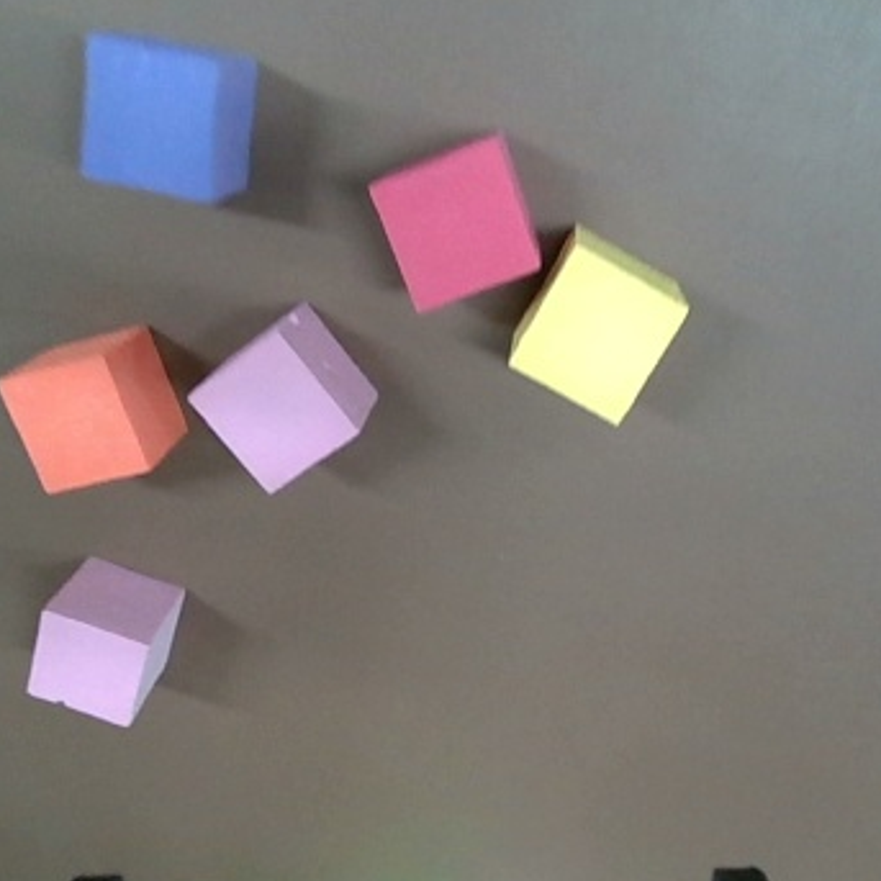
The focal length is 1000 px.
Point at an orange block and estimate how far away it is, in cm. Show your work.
Pixel: (91, 404)
Opposite edges: (25, 441), (168, 382)
Size in the image = sqrt((168 - 25)**2 + (441 - 382)**2) = 155 px
Real size ~ 7.6 cm
Distance from the camera = focal length * real size / size in the image = 1000 * 7.6 / 155 = 49.0 cm
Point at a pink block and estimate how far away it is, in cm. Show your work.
Pixel: (458, 222)
Opposite edges: (434, 158), (482, 291)
Size in the image = sqrt((482 - 434)**2 + (291 - 158)**2) = 141 px
Real size ~ 6.1 cm
Distance from the camera = focal length * real size / size in the image = 1000 * 6.1 / 141 = 43.3 cm
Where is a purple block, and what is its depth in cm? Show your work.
Pixel: (109, 620)
Opposite edges: (80, 709), (126, 570)
Size in the image = sqrt((126 - 80)**2 + (709 - 570)**2) = 146 px
Real size ~ 8.3 cm
Distance from the camera = focal length * real size / size in the image = 1000 * 8.3 / 146 = 56.8 cm
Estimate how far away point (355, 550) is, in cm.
57.6
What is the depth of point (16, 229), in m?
0.51
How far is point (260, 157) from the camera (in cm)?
49.0
